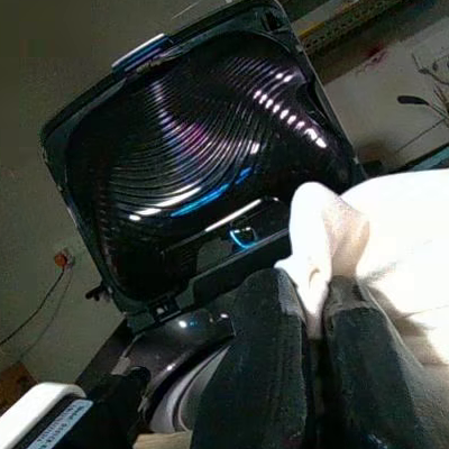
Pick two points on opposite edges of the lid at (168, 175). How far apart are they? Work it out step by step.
True size ≈ 44.6 cm
Edge pixels: (75, 221), (326, 99)
Size in the image = √((326 − 75)² + (221 − 99)²) = 279 px
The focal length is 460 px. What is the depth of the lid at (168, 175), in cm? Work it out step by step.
Depth = focal length × true size / size in the image = 460 × 44.6 / 279 = 73.5 cm
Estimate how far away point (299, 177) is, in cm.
67.8
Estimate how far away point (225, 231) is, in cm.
71.1
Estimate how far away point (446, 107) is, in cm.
130.6
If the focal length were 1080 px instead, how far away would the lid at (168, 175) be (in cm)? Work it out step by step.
Depth = focal length × true size / size in the image = 1080 × 44.6 / 279 = 172.6 cm
